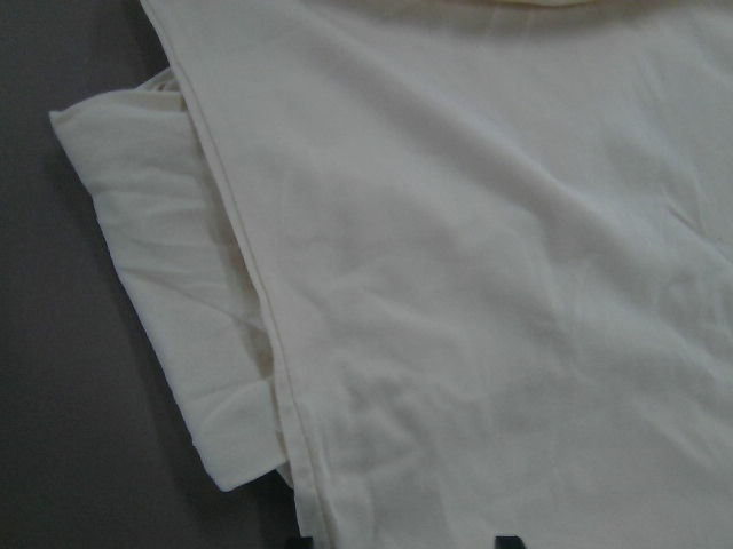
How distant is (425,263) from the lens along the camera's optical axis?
19.4 centimetres

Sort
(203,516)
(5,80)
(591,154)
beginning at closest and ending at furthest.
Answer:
(203,516), (5,80), (591,154)

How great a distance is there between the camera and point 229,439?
0.164 m

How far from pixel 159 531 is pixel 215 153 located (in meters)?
0.123

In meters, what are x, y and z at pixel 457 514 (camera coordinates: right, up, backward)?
(0.030, -0.079, -0.177)

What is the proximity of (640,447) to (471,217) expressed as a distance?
0.105 meters

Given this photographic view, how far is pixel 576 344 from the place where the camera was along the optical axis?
0.195m

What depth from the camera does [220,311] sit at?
177 millimetres

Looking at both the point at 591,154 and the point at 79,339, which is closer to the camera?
the point at 79,339

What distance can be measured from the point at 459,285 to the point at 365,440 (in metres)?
0.064

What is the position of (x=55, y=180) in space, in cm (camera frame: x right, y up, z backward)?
(-10.8, 3.4, -18.5)

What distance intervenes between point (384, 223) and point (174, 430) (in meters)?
0.100

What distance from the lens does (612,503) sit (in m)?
0.189

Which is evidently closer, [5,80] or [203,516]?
[203,516]

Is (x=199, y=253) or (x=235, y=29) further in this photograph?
(x=235, y=29)

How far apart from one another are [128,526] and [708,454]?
0.667 feet

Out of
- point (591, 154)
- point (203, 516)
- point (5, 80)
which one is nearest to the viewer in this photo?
point (203, 516)

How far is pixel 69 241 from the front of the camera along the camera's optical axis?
0.592 ft

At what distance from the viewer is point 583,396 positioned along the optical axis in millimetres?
193

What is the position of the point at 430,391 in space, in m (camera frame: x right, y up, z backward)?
(0.021, -0.039, -0.180)

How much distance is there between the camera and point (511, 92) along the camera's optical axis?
0.734 feet

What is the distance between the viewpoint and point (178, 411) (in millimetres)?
172

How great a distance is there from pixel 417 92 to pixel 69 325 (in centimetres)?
15.4
